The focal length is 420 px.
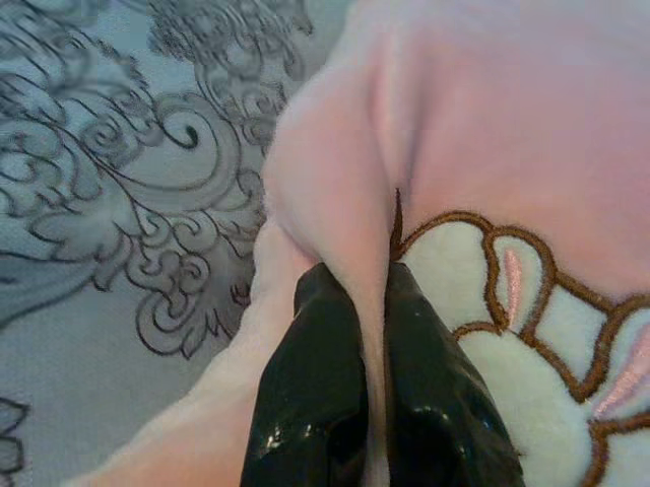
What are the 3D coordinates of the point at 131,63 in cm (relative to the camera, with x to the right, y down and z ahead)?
(-9.8, -9.2, 20.7)

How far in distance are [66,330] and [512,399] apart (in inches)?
5.90

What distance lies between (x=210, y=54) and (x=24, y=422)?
20.8 cm

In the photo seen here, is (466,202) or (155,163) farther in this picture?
(155,163)

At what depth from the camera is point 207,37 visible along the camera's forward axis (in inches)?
9.84

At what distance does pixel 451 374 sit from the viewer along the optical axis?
2.46 inches

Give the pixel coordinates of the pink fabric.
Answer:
(489, 152)

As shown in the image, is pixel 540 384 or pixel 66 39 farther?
pixel 66 39

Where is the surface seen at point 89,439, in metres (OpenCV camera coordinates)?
(-0.085, 0.071, 0.148)

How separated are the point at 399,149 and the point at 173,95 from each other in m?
0.159

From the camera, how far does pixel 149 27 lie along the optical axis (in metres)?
0.222

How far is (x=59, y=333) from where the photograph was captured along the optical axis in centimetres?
14.9

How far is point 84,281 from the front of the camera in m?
0.158

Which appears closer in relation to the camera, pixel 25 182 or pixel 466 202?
pixel 466 202

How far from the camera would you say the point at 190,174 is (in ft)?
0.689

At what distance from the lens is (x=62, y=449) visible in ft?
0.465

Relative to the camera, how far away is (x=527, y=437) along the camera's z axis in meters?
0.080

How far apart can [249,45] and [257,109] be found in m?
0.050
